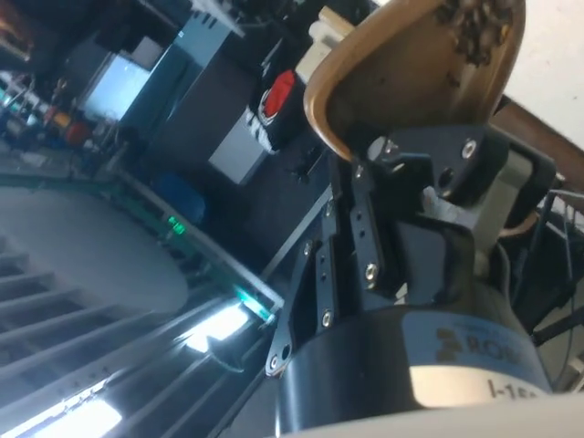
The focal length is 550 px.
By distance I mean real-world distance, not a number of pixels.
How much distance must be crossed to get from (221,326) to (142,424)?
1448 millimetres

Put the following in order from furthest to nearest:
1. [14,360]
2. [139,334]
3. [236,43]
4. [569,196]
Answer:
1. [236,43]
2. [139,334]
3. [14,360]
4. [569,196]

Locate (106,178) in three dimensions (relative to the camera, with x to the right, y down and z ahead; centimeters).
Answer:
(-169.6, -45.5, 503.8)

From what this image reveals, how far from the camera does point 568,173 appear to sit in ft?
3.342

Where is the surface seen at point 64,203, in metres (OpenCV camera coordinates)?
(-1.746, -0.195, 4.247)

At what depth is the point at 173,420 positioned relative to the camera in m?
3.052

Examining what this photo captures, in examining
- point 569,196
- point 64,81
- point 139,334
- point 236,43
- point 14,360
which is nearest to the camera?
point 569,196

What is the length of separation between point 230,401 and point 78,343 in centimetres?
109.0

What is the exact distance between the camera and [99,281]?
359.9 cm

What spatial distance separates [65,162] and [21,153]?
0.458 metres

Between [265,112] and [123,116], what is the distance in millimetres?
2438

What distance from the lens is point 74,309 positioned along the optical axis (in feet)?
11.027

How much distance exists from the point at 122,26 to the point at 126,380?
2.025 m

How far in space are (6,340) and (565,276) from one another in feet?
7.947

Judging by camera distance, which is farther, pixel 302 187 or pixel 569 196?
pixel 302 187

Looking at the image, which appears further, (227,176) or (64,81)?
(227,176)

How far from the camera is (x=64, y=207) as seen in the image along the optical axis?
4185 mm

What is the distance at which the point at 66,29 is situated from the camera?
3030mm

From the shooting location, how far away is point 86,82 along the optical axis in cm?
449.0

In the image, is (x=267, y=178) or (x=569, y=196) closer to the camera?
(x=569, y=196)

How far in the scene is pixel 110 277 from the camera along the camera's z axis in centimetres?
373.6

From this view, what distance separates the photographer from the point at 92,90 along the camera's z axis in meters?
4.626

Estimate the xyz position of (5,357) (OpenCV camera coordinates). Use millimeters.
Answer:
(-1345, 598, 2605)
